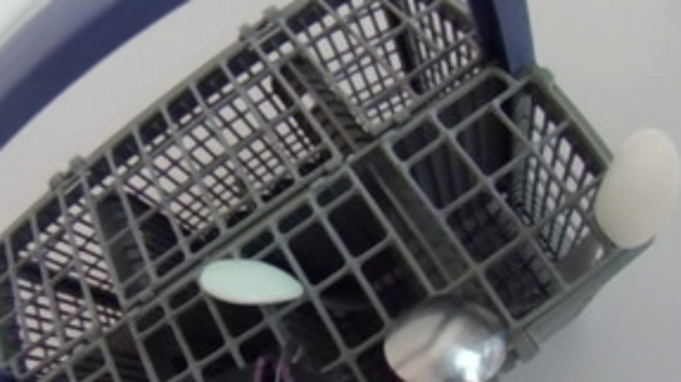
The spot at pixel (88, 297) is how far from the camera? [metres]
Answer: Around 0.18 m.
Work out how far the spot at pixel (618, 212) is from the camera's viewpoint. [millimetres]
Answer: The depth is 123 mm.
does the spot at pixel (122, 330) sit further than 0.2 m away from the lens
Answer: No
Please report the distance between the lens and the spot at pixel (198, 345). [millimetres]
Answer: About 160 mm.
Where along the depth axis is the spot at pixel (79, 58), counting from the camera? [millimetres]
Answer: It's about 83 mm away.
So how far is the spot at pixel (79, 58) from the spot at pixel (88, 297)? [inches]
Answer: Around 5 in, point to point.
